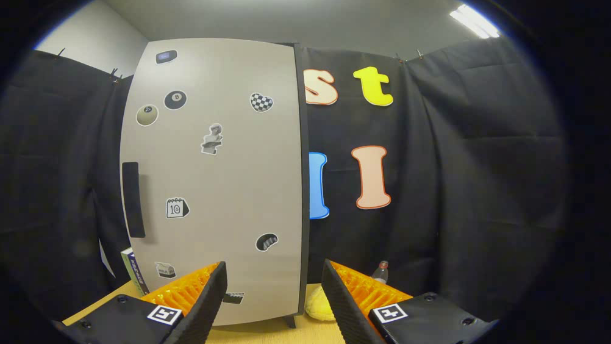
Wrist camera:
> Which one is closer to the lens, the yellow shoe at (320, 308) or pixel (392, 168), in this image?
The yellow shoe at (320, 308)
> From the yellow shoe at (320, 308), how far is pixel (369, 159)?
707 mm
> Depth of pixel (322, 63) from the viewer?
911 mm
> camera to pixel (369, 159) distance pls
867 mm
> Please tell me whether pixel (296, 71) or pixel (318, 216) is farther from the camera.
Pixel (318, 216)
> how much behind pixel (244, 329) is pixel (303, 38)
528 mm
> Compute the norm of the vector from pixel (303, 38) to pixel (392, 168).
971 mm
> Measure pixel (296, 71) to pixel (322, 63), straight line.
671 mm
